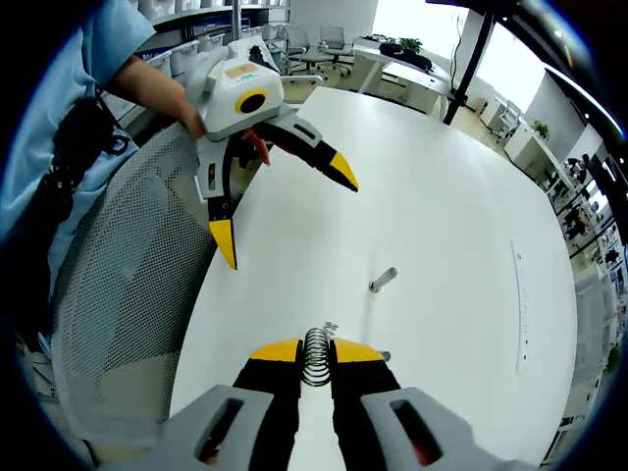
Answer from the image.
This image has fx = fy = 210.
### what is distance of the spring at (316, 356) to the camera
10.4cm

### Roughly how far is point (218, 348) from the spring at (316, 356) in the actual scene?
16.6cm

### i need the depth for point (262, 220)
28.8cm

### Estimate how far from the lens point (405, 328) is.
23.5cm

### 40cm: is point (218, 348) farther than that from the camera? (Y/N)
N

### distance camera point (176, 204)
23.1cm

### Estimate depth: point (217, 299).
23.0cm

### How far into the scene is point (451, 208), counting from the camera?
33.9cm

